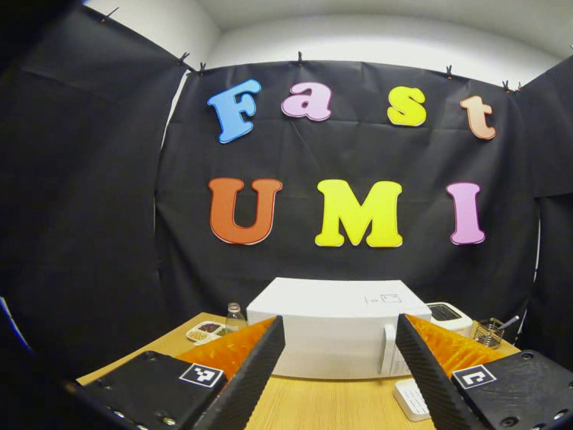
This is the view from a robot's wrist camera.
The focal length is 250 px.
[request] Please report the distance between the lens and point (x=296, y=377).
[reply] ~45.3 centimetres
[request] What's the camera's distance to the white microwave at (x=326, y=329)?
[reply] ~42.8 centimetres
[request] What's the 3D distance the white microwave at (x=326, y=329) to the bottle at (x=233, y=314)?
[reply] ~23.2 centimetres
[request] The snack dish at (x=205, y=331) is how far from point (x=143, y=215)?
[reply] ~53.9 centimetres
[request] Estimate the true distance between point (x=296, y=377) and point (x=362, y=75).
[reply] ~130.1 centimetres
